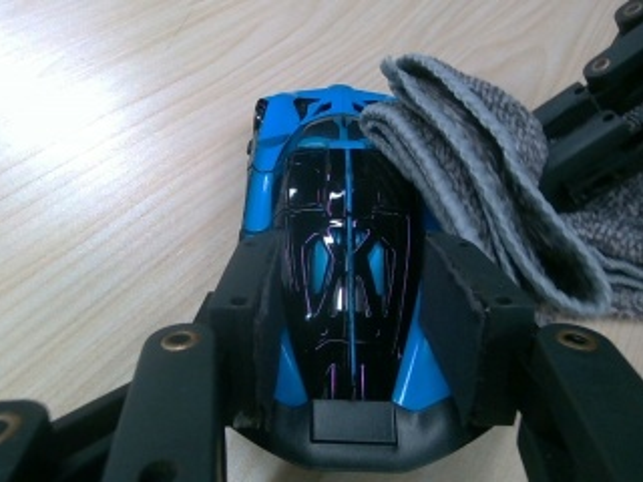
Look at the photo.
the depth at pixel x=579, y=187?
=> 133 millimetres
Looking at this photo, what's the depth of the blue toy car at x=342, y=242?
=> 99 millimetres
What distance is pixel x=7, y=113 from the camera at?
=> 190 millimetres
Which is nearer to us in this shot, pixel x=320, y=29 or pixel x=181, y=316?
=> pixel x=181, y=316
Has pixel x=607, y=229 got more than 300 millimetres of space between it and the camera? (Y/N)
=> N
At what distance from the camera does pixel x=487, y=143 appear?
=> 125 millimetres
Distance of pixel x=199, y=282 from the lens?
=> 144 millimetres
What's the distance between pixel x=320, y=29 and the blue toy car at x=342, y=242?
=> 196 millimetres
